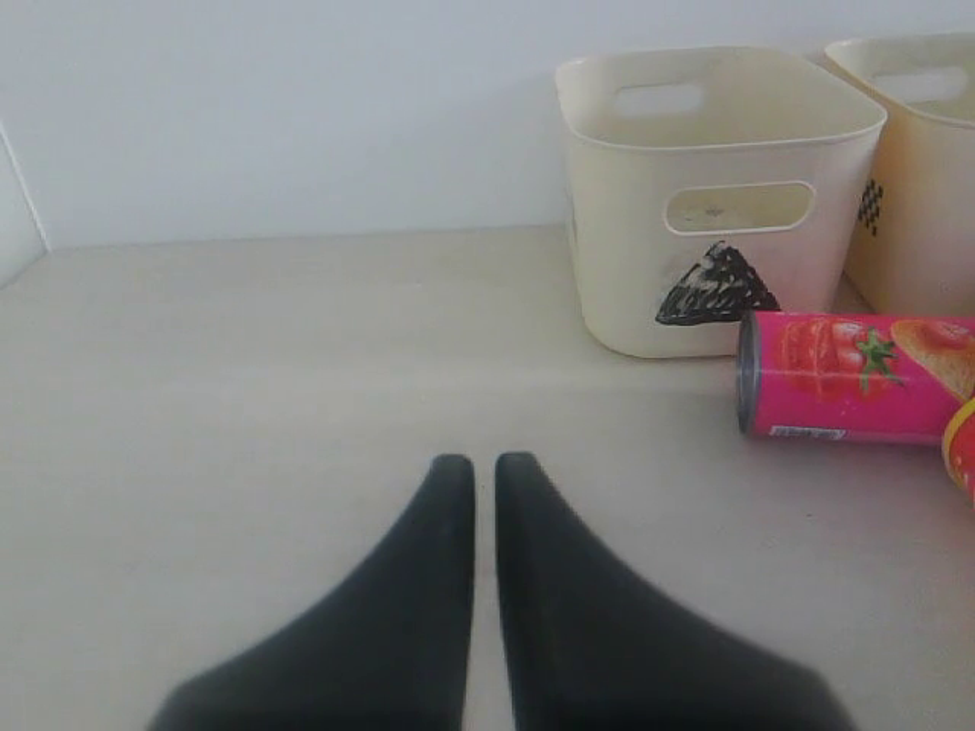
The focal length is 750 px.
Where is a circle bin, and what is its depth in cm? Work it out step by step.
Position in the image: (719, 160)
Opposite edges: (572, 208), (859, 194)
Apparent size = sqrt((859 - 572)**2 + (208 - 194)**2) = 287 px
True size ~ 16.2 cm
Depth = focal length * true size / apparent size = 750 * 16.2 / 287 = 42.3 cm
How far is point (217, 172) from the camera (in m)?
0.685
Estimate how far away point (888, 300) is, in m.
0.493
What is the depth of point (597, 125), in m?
0.624
